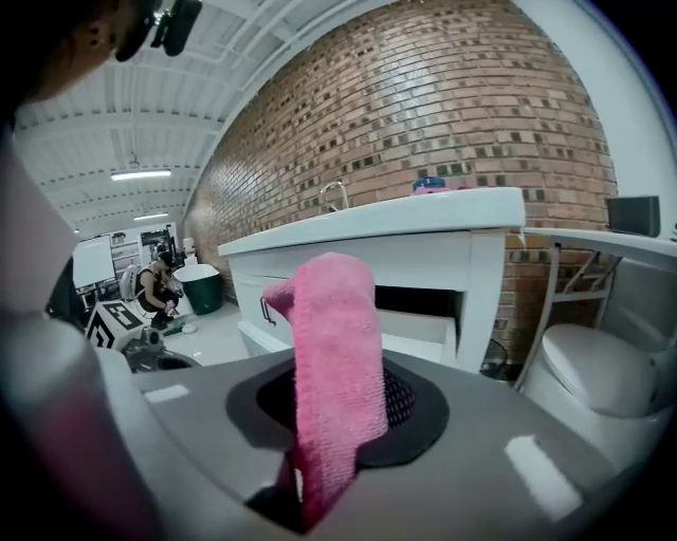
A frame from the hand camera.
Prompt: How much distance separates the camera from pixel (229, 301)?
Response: 2281 millimetres from the camera.

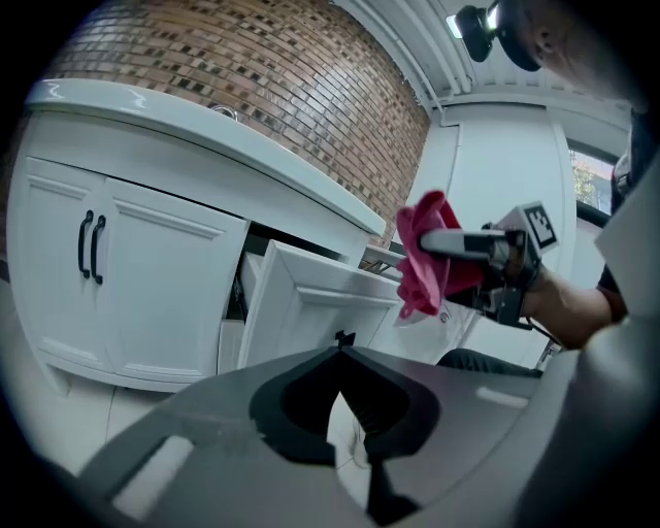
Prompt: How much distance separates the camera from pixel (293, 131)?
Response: 627 millimetres from the camera.

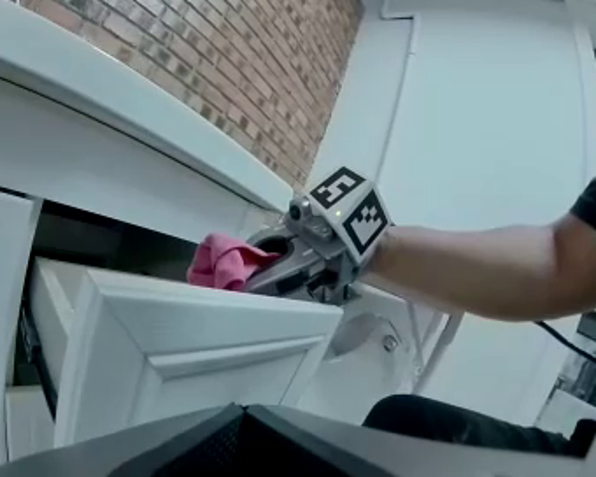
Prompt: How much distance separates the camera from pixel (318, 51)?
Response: 1254 millimetres from the camera.

